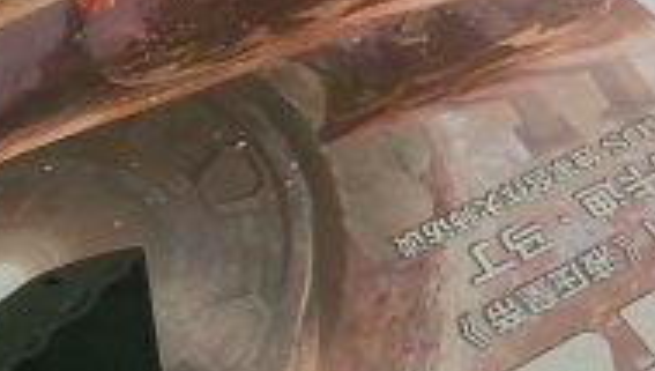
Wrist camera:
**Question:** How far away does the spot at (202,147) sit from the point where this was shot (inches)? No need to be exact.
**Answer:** 5 inches

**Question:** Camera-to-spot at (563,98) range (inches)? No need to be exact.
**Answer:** 5 inches

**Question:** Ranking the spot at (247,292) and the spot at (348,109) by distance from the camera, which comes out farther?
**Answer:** The spot at (348,109)

